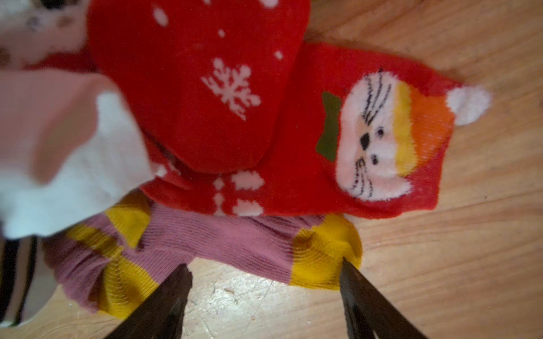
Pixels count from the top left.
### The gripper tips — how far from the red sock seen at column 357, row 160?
Approximately 72 millimeters.

